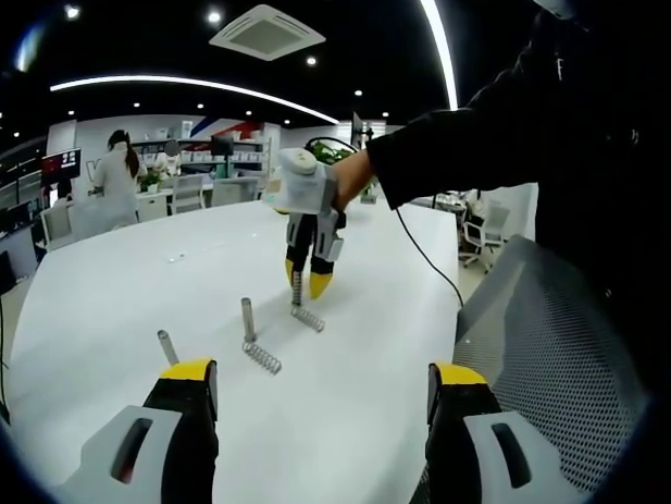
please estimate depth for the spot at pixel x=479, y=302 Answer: Somewhere near 32 cm.
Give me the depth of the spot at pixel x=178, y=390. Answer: I'd say 6 cm.
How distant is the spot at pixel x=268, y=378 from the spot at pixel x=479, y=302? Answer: Roughly 33 cm.
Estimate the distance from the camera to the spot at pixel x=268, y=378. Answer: Its depth is about 21 cm.
